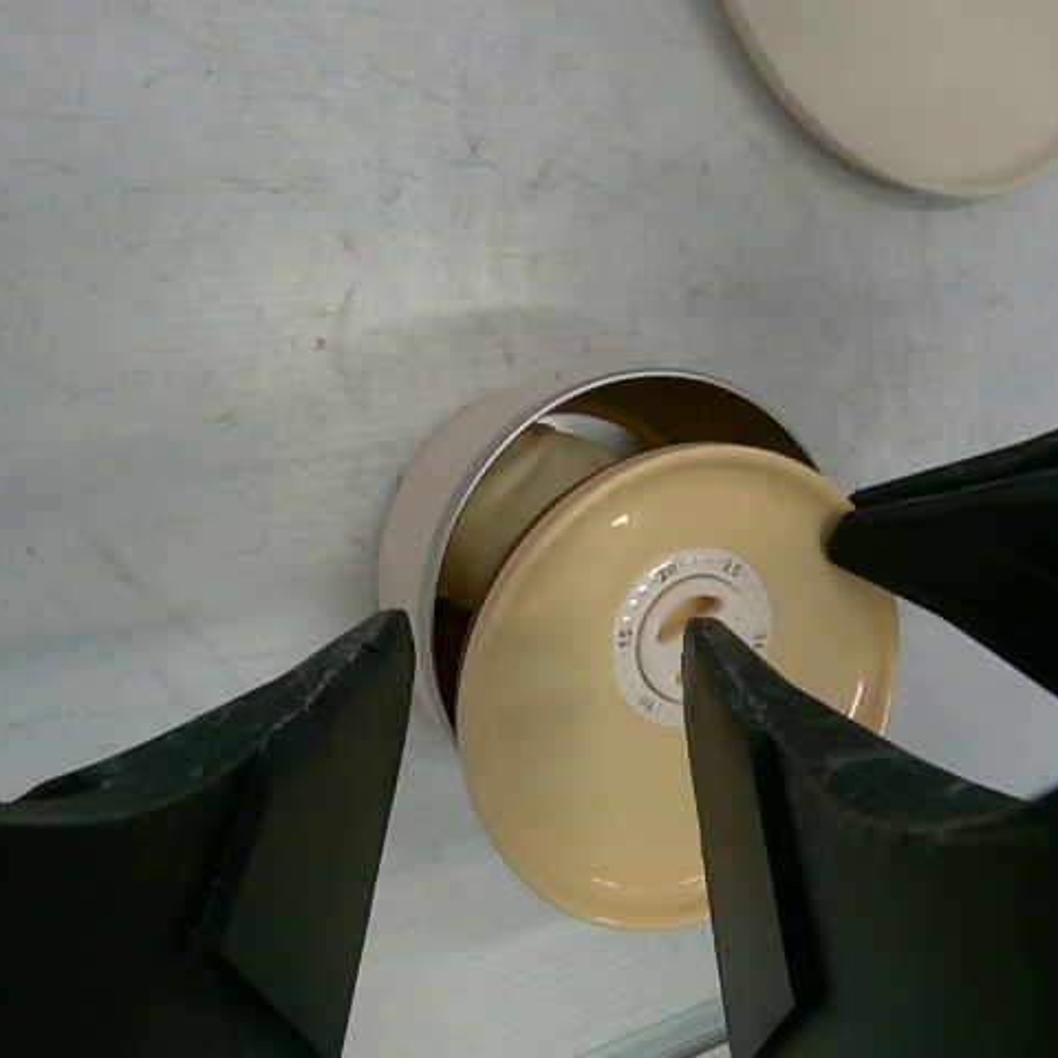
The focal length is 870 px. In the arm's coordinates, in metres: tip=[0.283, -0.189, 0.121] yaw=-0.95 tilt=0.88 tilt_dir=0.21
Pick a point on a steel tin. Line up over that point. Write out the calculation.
Steel tin: at (422, 512)
Going straight down, the gripper lands at: (488, 608)
Offset right in the image: about -0.002 m
Offset up in the image: about 0.016 m
Image right, in the arm's axes = (cos(yaw), sin(yaw)) = (cos(-0.95), sin(-0.95)) = (0.582, -0.813)
Image up, in the arm's axes = (-sin(yaw), cos(yaw)) = (0.813, 0.582)
Move = offset right * image right + offset up * image up = -0.002 * (0.582, -0.813) + 0.016 * (0.813, 0.582) = (0.012, 0.011) m
Target = tip + move = (0.283, -0.189) + (0.012, 0.011) = (0.295, -0.178) m
Distance to move = sqrt(0.012^2 + 0.011^2) = 0.016 m
Lined up before moving (within 0.02 m)? 0.016 < 0.02, so yes
